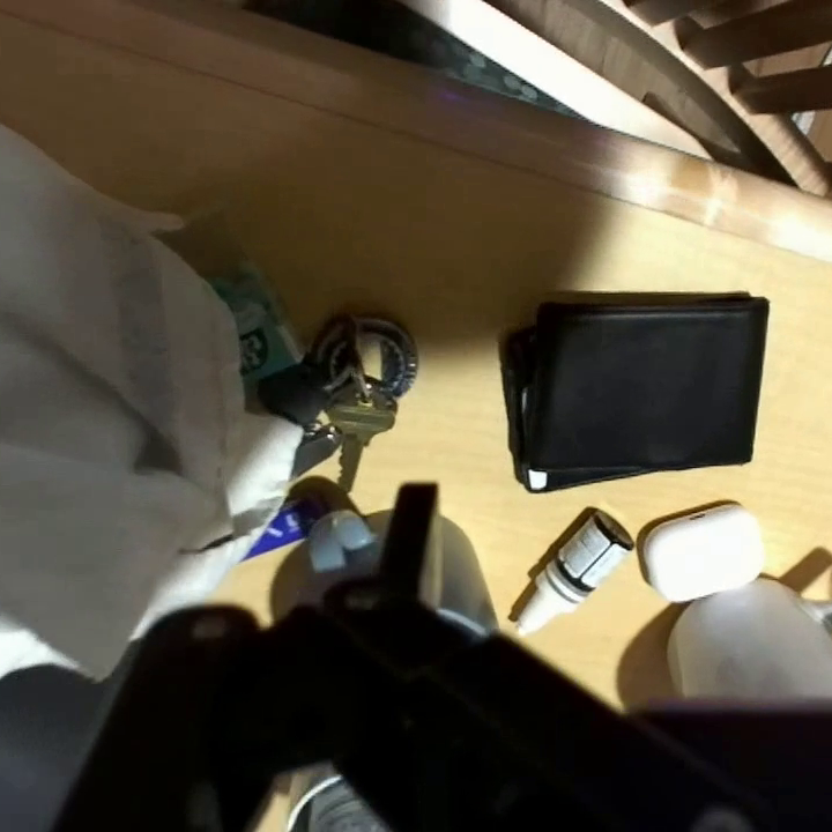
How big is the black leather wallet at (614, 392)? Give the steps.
Physical span ≈ 11.7 cm
Endpoints: (507, 400), (760, 382)
Apparent span = √((760 - 507)² + (400 - 382)²) = 254 px
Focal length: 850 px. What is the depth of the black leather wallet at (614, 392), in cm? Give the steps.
Depth = focal length × physical span / apparent span = 850 × 11.7 / 254 = 39.2 cm
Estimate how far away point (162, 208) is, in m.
0.35
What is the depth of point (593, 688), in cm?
47.8
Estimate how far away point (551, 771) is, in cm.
7.8
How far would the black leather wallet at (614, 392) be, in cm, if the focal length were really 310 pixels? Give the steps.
Depth = focal length × physical span / apparent span = 310 × 11.7 / 254 = 14.3 cm
